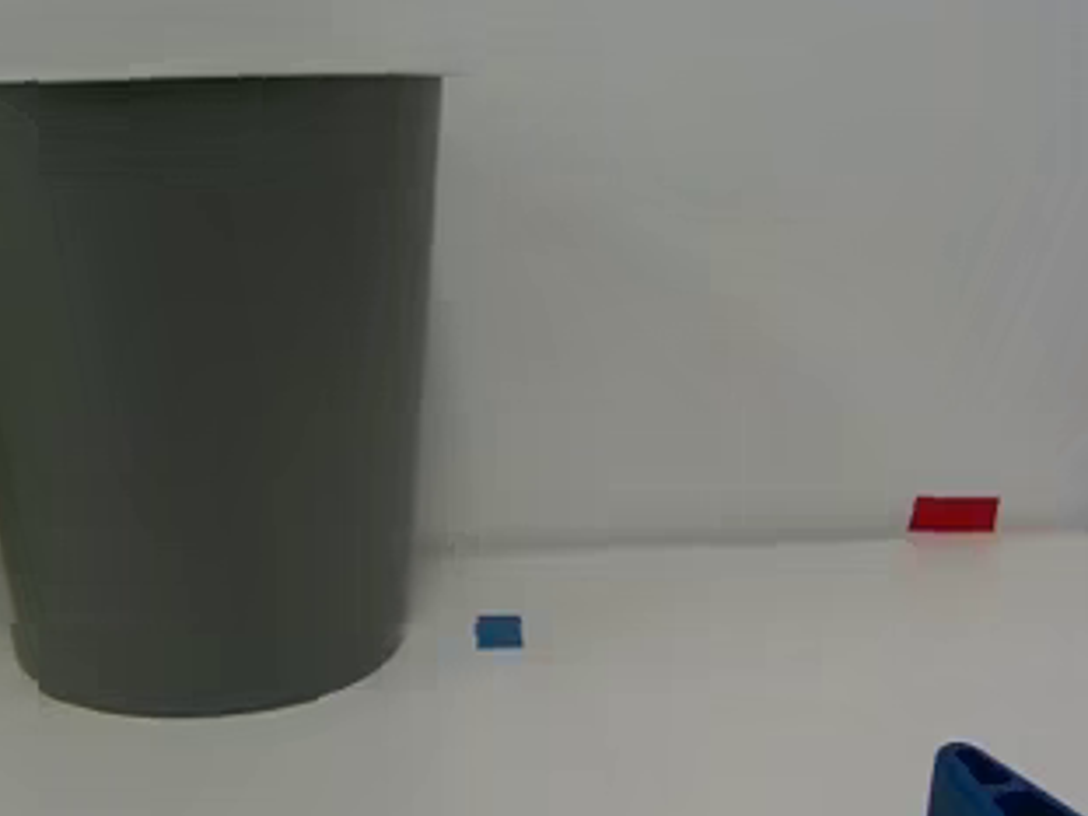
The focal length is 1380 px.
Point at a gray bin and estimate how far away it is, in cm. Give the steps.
Position in the image: (194, 379)
Edges: (178, 82), (178, 712)
Apparent size = 712 - 82 = 630 px
Real size ≈ 22.4 cm
Distance from the camera = focal length · real size / apparent size = 1380 · 22.4 / 630 = 49.1 cm
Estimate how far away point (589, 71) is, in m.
0.636
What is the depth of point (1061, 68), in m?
0.646
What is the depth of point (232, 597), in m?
0.491
